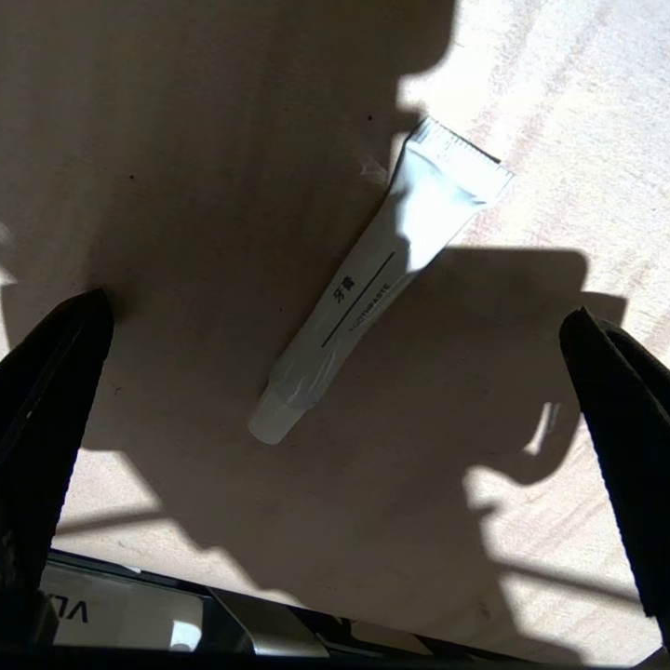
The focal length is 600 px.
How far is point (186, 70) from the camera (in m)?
0.098
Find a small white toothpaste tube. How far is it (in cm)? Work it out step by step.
Pixel: (374, 288)
Edge pixels: (270, 373), (473, 144)
Apparent span = √((473 - 270)² + (373 - 144)²) = 306 px
True span ≈ 5.9 cm
Depth = focal length × true span / apparent span = 600 × 5.9 / 306 = 11.6 cm
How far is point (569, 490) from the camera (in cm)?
15.1
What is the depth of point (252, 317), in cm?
12.3
